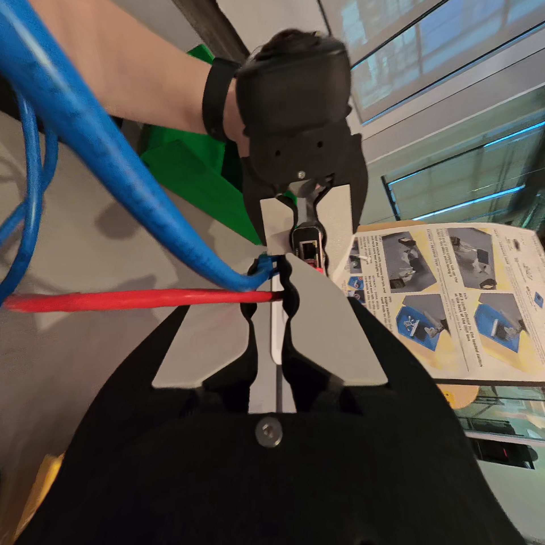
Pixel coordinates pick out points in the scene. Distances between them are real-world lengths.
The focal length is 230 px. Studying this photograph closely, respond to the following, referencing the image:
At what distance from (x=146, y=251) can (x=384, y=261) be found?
422mm

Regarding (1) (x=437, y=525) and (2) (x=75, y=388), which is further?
(2) (x=75, y=388)

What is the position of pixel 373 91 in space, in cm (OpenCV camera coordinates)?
(119.9, -214.7, 271.8)

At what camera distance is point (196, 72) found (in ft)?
0.706

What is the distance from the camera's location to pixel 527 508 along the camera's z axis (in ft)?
8.494

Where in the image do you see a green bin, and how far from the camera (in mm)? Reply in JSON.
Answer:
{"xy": [189, 171], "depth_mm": 322}

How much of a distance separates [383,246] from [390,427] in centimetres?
46.6

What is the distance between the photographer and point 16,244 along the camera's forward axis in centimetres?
21.7

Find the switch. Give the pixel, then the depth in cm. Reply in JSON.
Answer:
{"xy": [306, 246], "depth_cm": 17.8}

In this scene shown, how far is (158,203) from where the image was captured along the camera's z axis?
0.160 ft

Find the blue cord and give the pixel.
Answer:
[117,153]

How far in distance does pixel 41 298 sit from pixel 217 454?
0.264ft

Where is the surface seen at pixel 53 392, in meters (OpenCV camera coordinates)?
(-0.208, 0.113, 0.217)

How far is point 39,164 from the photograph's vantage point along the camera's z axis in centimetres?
17.2

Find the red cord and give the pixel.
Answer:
(141, 297)

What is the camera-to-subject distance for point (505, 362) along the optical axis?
358mm

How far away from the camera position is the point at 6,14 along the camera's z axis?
31mm

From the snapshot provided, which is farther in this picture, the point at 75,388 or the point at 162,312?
the point at 162,312

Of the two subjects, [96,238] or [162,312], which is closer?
[96,238]

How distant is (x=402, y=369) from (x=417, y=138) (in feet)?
11.845

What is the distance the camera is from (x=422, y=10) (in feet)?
6.875
